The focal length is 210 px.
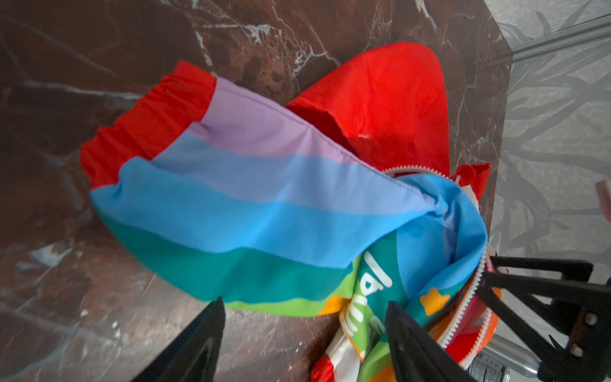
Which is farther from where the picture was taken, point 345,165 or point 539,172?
point 539,172

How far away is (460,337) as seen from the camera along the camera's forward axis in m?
0.175

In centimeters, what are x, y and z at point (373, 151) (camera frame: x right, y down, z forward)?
(6.5, -3.4, 20.1)

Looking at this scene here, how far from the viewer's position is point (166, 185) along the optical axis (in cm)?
10.7

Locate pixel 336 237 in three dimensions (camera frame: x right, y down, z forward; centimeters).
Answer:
(2.0, 2.8, 13.7)

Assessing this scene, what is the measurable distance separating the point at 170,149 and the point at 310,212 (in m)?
0.085

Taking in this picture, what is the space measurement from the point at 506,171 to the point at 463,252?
580 millimetres

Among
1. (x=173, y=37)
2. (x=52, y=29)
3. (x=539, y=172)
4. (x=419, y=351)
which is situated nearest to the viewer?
(x=419, y=351)

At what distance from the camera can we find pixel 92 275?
11.2 centimetres

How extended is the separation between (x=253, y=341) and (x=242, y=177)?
0.127m

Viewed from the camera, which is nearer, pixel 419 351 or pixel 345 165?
pixel 419 351

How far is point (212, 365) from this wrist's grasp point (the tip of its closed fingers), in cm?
3.9

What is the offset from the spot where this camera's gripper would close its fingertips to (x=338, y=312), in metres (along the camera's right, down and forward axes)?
(0.034, 0.060, 0.115)

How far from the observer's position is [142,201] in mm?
102

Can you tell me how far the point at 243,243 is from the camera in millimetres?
128

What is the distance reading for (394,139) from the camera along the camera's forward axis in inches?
8.41

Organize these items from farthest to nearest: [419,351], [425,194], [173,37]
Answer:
[425,194]
[173,37]
[419,351]

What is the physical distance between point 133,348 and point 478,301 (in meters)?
0.252

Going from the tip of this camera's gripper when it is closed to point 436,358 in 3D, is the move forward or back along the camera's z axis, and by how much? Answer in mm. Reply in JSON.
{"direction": "back", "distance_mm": 33}

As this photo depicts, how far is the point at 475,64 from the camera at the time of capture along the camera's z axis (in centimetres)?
38.6

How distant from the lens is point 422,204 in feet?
0.520

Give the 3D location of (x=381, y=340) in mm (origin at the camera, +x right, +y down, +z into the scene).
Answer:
(69, 127, 194)

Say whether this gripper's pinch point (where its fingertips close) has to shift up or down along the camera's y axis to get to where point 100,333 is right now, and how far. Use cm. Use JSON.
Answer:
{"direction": "down", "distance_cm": 2.1}

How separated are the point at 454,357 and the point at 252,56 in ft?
0.864

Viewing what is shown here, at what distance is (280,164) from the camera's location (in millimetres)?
136

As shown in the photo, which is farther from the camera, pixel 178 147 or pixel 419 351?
pixel 178 147

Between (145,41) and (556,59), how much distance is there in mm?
815
